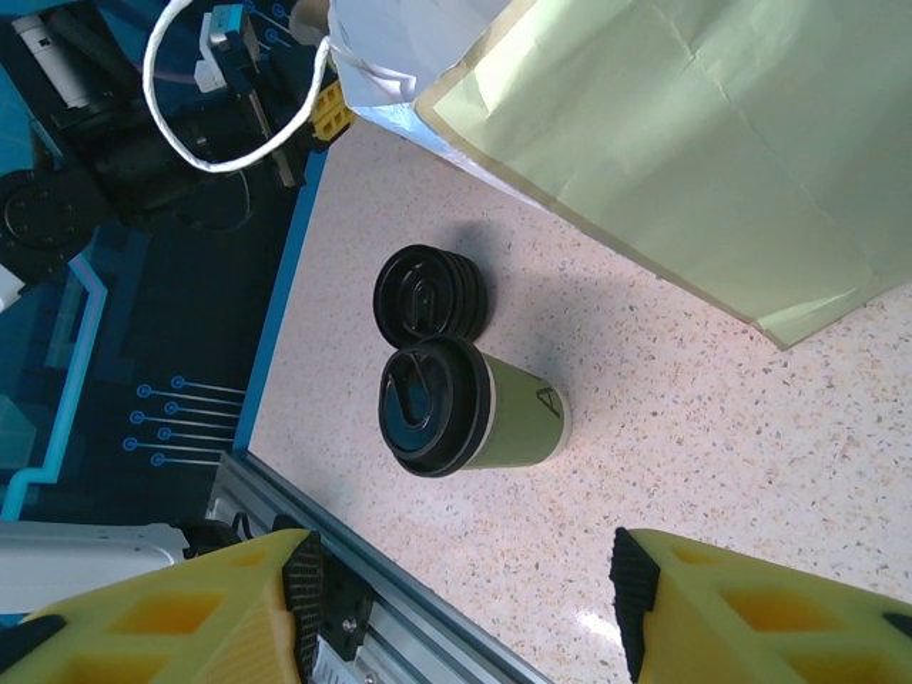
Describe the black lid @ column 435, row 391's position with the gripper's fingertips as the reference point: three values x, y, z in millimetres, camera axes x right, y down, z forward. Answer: [-15, -9, 233]
